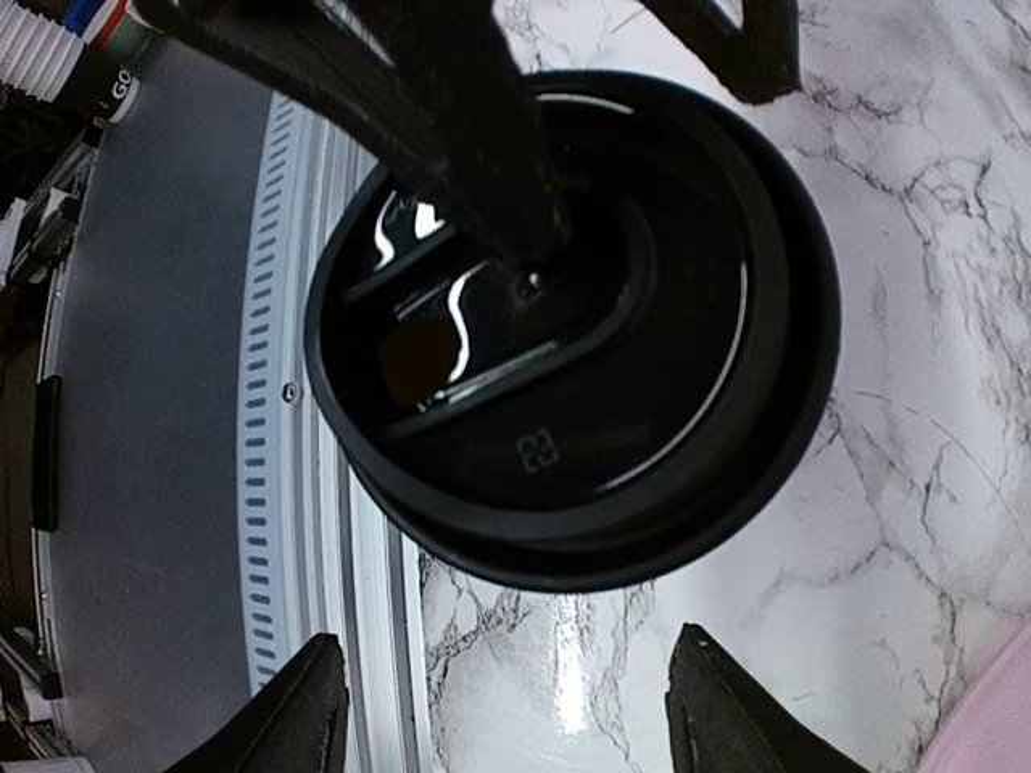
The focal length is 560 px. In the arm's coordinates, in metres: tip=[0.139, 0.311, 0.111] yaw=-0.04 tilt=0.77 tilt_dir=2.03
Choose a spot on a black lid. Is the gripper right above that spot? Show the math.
Black lid: pixel (645, 421)
Where the gripper would land: (626, 582)
Error right in the image ≈ 0.029 m
Error up in the image ≈ 0.041 m
Image right, in the arm's axes = (cos(yaw), sin(yaw)) = (cos(-0.04), sin(-0.04)) = (0.999, -0.040)
Image up, in the arm's axes = (-sin(yaw), cos(yaw)) = (0.040, 0.999)
Move = error right · image right + error up · image up = 0.029 · (0.999, -0.040) + 0.041 · (0.040, 0.999) = (0.031, 0.040) m
Goal = tip + move = (0.139, 0.311) + (0.031, 0.040) = (0.170, 0.351) m
Length of the move = √(0.031² + 0.040²) = 0.051 m
Lined up (within 0.02 m)? 0.051 ≥ 0.02, so no
